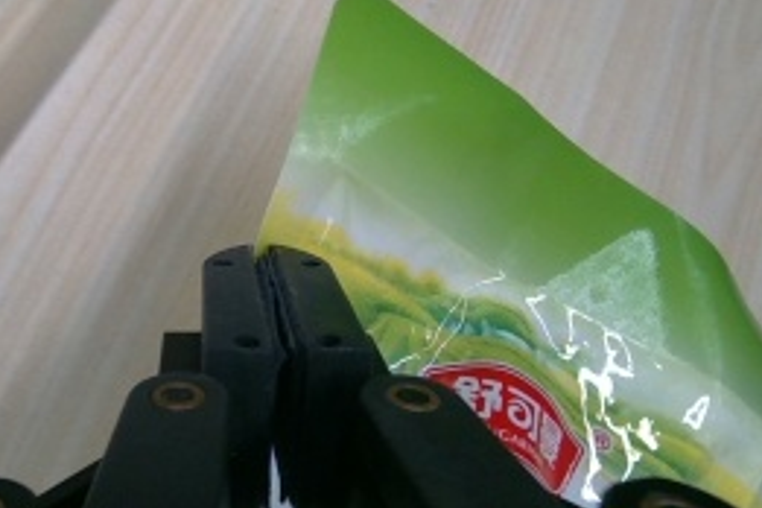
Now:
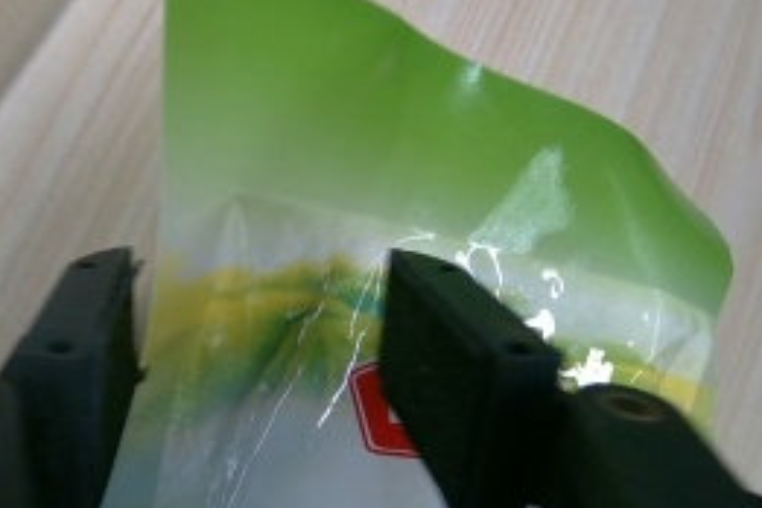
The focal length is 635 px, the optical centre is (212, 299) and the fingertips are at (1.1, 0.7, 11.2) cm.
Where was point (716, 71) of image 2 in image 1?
[660, 121]
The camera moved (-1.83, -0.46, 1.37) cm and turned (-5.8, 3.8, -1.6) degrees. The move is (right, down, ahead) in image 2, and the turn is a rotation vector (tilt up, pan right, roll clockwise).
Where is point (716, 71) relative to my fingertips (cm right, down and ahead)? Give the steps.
Match in image 1: (660, 121)
Lens distortion: small
With the camera's turn undone = (660, 121) rotated by (5.8, -3.8, 1.6) degrees = (618, 71)
Disparity in x = 618 - 716 = -98 px
Pixels from centre = 618 - 212 = 406 px
Depth = (focal length * move right - pixels from centre * move ahead) / disparity = (635 * (-1.83) - 406 * 1.37) / (-98) = (-1162.05 - 556.22) / (-98) = -1718.27 / (-98) = 17.5 cm
Right of the camera: about 14.1 cm
Down from the camera: about -6.4 cm
From the fingertips = (right, down, depth) - fingertips = (14.1, -6.4, 17.5) - (1.1, 0.7, 11.2) = (13.0, -7.1, 6.3) cm
Between the fingers? no
